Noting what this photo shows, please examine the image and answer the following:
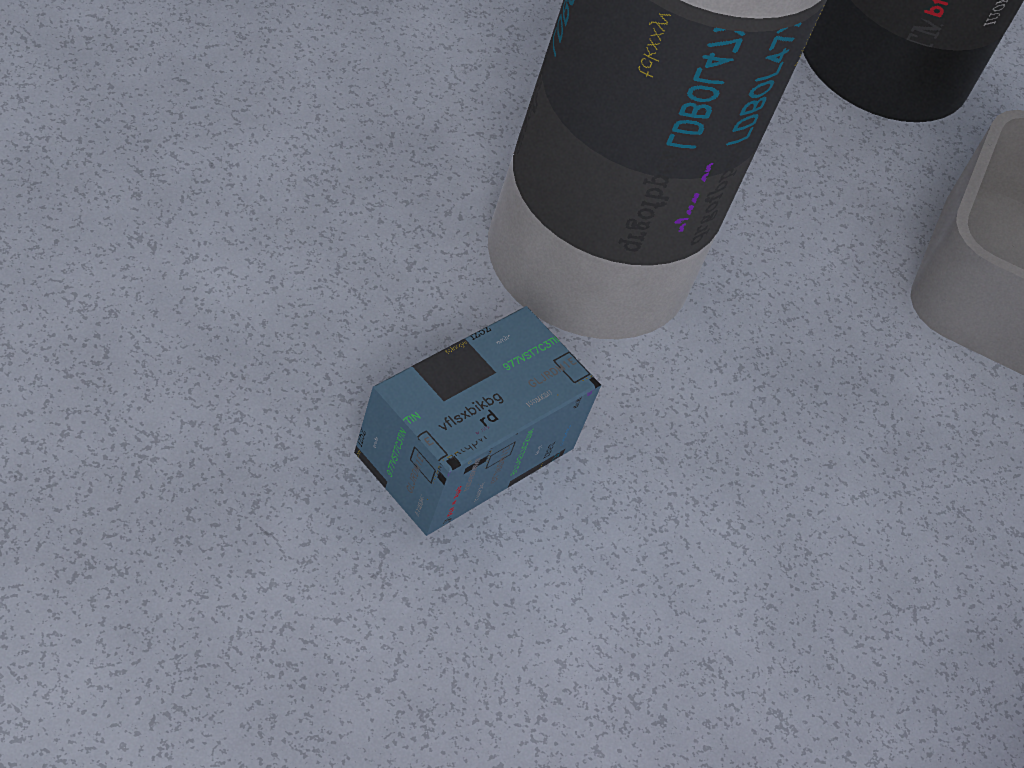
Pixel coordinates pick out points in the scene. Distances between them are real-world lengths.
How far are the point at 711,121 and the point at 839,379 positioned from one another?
0.446 feet

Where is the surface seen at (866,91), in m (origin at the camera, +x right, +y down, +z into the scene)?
(0.143, -0.118, 0.755)

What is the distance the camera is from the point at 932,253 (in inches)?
27.18

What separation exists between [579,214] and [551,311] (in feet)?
0.158

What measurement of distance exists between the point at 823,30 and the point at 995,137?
0.304 ft

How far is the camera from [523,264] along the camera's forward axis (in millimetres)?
643

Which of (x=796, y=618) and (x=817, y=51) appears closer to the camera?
(x=796, y=618)

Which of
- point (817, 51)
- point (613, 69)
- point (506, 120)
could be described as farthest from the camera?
point (817, 51)

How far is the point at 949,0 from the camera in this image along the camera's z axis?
2.340 feet

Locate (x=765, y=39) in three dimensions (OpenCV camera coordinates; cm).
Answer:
(7.4, -10.1, 54.9)

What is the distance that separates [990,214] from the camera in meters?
0.736

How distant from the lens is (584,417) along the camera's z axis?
605mm

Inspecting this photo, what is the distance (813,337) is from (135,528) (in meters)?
0.257

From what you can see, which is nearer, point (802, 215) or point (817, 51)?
point (802, 215)

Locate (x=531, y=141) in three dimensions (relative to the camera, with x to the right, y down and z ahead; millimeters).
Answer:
(6, -80, 617)

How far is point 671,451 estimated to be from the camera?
631 mm

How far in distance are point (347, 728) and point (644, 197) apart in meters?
0.191

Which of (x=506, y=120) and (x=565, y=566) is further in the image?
(x=506, y=120)

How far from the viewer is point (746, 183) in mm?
719

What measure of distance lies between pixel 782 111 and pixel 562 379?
21.3 cm

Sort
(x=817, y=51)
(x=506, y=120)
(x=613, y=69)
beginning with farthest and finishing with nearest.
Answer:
(x=817, y=51) > (x=506, y=120) > (x=613, y=69)

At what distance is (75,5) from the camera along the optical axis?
69.5 centimetres

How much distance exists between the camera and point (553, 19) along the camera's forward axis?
0.752 metres
